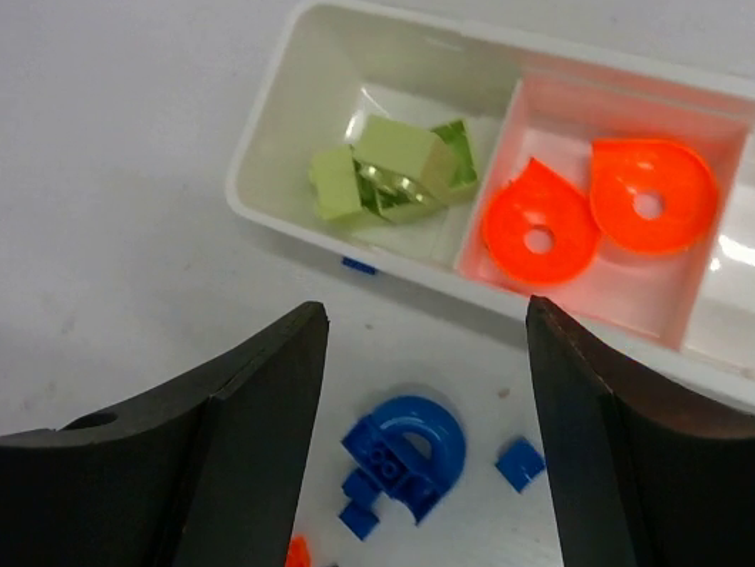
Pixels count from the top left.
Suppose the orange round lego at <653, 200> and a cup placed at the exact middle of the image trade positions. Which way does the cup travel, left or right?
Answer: Right
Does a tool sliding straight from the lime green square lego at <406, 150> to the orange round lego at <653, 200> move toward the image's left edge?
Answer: No
